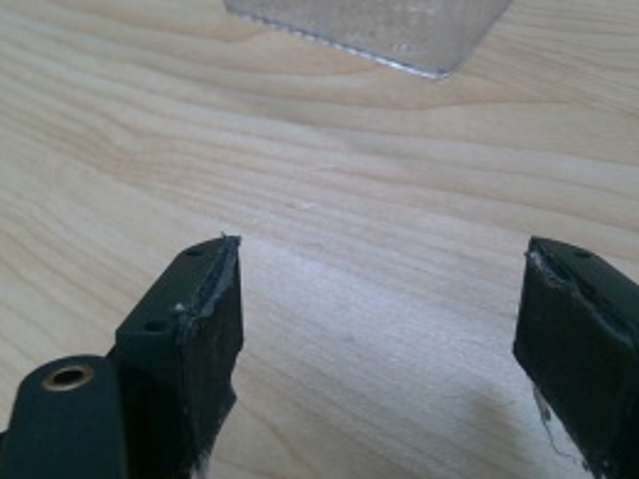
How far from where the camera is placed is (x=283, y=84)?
0.611 ft

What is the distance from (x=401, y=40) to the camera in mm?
174

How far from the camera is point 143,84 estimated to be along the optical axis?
19.5 centimetres

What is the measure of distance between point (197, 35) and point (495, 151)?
12.3 centimetres

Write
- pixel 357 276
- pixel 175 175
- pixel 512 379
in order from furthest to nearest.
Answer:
pixel 175 175 > pixel 357 276 > pixel 512 379

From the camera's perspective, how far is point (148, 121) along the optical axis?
183 mm

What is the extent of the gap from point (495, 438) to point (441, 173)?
0.076m

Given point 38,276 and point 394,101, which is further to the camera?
point 394,101

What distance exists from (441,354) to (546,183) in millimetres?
61

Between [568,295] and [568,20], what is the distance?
14.8 cm

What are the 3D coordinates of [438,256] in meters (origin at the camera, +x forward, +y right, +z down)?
(0.139, 0.031, 0.005)

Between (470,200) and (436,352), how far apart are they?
0.154ft

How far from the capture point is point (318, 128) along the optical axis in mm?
172

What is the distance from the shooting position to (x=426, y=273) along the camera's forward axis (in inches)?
5.39

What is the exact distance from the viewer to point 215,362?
8.0cm

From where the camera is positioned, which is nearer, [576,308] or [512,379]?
[576,308]

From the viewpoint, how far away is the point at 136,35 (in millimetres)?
214

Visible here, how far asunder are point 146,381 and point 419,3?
138mm

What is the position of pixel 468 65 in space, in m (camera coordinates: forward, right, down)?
(0.181, 0.051, -0.059)

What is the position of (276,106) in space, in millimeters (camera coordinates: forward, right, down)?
(180, -14, -44)

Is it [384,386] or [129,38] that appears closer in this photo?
[384,386]

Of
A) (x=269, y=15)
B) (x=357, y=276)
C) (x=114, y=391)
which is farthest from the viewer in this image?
(x=269, y=15)

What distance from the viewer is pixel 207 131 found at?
0.177 meters
